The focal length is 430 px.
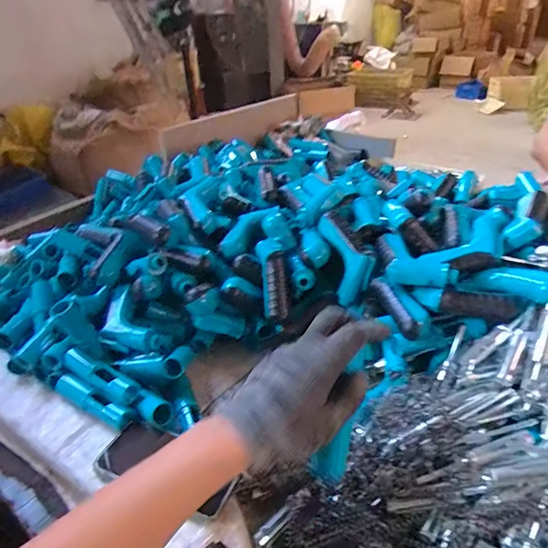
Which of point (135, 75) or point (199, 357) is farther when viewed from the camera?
point (135, 75)

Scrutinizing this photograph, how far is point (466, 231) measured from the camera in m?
0.629

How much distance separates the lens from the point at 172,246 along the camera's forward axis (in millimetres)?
666

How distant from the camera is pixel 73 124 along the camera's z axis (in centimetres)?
237.3

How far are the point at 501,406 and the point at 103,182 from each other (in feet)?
3.008

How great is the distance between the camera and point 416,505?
436 millimetres

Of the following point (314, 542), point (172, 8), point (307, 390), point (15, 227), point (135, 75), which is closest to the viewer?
point (307, 390)

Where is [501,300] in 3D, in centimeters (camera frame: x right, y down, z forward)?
(29.6, 3.4, 56.3)

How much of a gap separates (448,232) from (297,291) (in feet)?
0.797

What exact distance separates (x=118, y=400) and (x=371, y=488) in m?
0.315

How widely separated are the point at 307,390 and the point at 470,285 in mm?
372

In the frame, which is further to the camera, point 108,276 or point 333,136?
point 333,136

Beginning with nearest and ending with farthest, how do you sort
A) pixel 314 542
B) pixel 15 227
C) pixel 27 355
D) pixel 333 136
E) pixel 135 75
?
pixel 314 542 → pixel 27 355 → pixel 15 227 → pixel 333 136 → pixel 135 75

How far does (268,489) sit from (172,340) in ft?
0.851

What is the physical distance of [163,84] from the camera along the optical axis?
8.381ft

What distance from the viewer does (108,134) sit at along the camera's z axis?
2.392 metres

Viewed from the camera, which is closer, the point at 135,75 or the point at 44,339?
the point at 44,339

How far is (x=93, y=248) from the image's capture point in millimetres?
741

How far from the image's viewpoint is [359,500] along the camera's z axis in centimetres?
45.7

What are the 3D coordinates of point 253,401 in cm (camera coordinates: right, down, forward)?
(-1.6, 9.7, 33.1)

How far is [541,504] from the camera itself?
41.2 centimetres

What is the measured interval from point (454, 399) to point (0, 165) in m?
2.573

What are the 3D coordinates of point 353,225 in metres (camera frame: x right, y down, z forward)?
(0.126, -0.077, 0.688)
